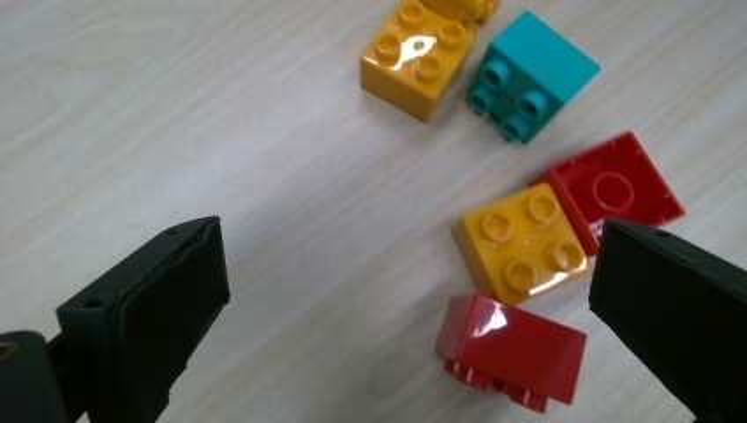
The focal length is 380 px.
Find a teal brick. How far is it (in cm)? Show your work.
Location: (536, 71)
Opposite edges: (488, 113), (562, 38)
Size in pixels = √((562 - 488)² + (113 - 38)²) = 105 px
Real size ≈ 3.5 cm
Depth = focal length · real size / size in pixels = 380 · 3.5 / 105 = 12.7 cm
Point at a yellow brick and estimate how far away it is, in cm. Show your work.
Location: (515, 237)
Opposite edges: (468, 268), (569, 226)
Size in pixels = √((569 - 468)² + (268 - 226)²) = 109 px
Real size ≈ 3.4 cm
Depth = focal length · real size / size in pixels = 380 · 3.4 / 109 = 11.9 cm
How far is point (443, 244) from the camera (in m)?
0.139
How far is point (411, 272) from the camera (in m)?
0.136
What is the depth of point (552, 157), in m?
0.148
